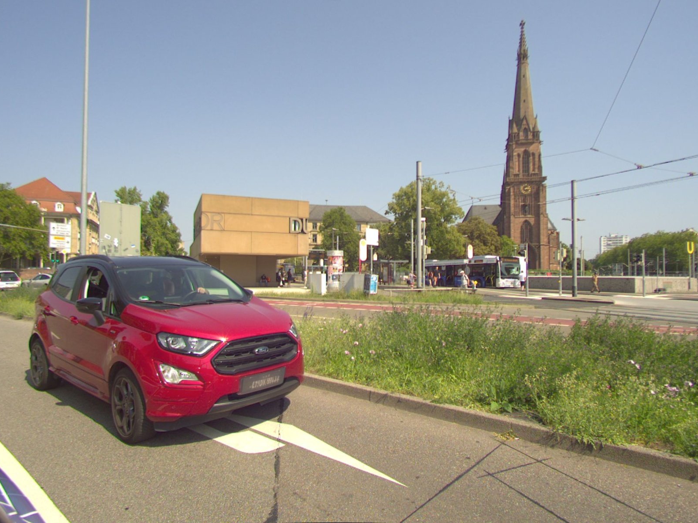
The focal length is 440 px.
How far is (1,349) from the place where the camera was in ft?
26.2

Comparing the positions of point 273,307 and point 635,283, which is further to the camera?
point 635,283

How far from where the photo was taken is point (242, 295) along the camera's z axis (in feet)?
16.3

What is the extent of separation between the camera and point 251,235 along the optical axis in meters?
36.3

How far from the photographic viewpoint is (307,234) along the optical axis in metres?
38.3

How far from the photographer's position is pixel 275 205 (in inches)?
1466

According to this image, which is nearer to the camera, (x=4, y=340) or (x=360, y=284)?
(x=4, y=340)

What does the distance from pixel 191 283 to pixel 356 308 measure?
1222 cm

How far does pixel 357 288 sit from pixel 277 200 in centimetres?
1747

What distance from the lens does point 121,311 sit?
3.85 m

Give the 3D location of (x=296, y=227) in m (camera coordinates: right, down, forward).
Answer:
(-4.64, -2.88, 38.15)

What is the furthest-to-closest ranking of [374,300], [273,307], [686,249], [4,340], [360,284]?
[686,249] → [360,284] → [374,300] → [4,340] → [273,307]

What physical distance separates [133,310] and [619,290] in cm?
4272

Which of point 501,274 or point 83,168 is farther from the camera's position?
point 501,274

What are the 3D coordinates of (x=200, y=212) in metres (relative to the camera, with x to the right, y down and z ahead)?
(-12.37, -3.95, 35.82)

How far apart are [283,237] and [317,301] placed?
1698cm

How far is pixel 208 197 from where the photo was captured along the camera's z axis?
115ft

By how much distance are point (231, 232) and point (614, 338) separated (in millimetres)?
32824

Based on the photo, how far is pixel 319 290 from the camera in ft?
78.1

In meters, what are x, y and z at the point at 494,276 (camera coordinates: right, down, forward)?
(12.67, 1.22, 38.32)

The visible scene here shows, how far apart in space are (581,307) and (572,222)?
8.30 metres

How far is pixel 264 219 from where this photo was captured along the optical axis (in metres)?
36.8

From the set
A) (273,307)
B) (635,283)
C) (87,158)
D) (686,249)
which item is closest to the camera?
(273,307)
